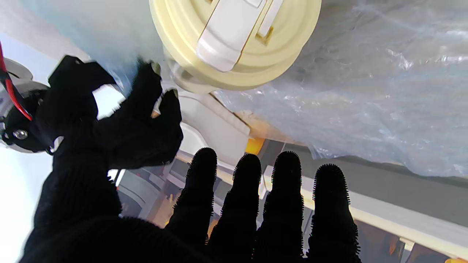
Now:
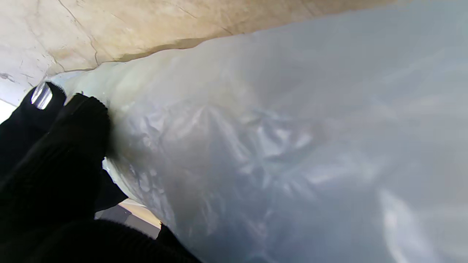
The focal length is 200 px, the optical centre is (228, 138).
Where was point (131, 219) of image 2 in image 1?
[223, 184]
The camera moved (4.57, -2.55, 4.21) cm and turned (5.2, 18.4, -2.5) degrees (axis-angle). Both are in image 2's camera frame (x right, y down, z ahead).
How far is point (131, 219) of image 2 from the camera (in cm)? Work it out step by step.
In image 1: (223, 184)
Lens distortion: small
Corrected for the turn = (223, 184) rotated by (-5.2, -18.4, 2.5) degrees = (152, 206)
Disparity in x = 152 - 131 = 21 px
Pixels from centre = 152 - 228 = -76 px
Depth = (focal length * move right - pixels from centre * move ahead) / disparity = (200 * 4.57 - (-76) * 4.21) / 21 = (914 - (-319.96)) / 21 = 1233.96 / 21 = 58.8 cm
